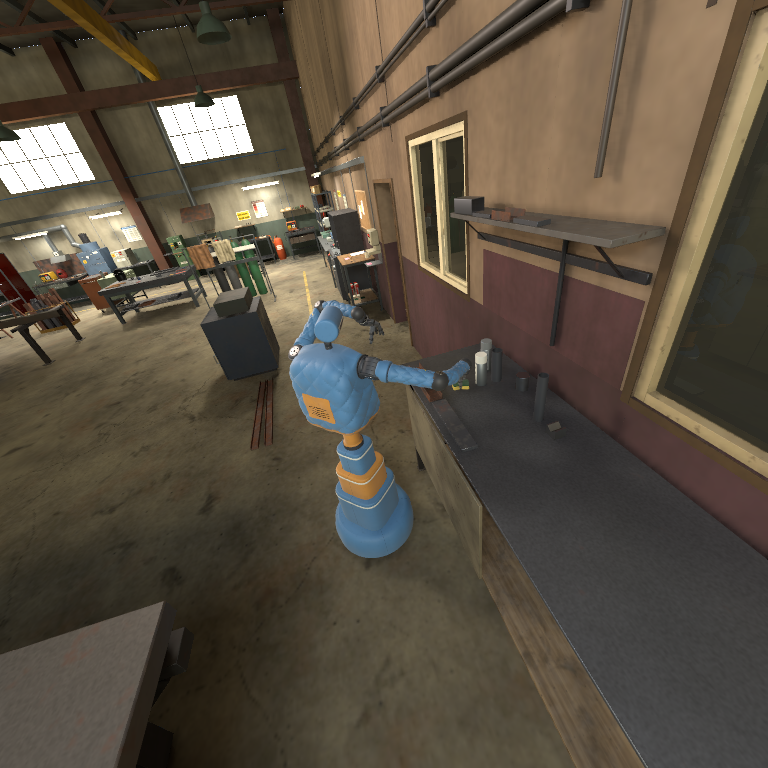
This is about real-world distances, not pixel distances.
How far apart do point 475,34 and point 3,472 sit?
5.968 meters

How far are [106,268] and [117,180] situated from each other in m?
2.686

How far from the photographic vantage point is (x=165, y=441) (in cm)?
377.5

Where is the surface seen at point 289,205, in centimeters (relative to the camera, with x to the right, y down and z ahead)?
(-331.5, -626.1, 1147.2)

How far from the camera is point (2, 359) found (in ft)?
24.263

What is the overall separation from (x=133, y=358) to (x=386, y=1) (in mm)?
6430

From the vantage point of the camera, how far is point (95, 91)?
8.642 m

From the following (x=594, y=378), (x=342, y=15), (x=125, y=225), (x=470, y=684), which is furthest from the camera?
(x=125, y=225)

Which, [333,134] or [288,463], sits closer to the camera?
[288,463]

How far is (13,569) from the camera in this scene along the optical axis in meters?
2.649

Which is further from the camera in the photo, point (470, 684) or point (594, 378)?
point (470, 684)

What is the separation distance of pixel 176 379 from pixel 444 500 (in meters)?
4.766

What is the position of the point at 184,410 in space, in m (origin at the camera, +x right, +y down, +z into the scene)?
(-2.610, 0.347, 4.279)

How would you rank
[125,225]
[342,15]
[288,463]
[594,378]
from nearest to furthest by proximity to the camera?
[594,378]
[288,463]
[342,15]
[125,225]

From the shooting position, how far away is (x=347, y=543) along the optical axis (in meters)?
2.236

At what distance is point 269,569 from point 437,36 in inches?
142.94

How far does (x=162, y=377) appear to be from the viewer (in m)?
5.232

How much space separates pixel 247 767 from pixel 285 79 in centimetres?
1343.5

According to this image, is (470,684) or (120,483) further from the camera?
(120,483)

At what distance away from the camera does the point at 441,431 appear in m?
1.678

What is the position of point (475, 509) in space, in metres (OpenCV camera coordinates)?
(0.413, 0.567, 1.478)

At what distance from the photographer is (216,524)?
2695 mm

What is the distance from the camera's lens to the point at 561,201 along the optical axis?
1416 millimetres
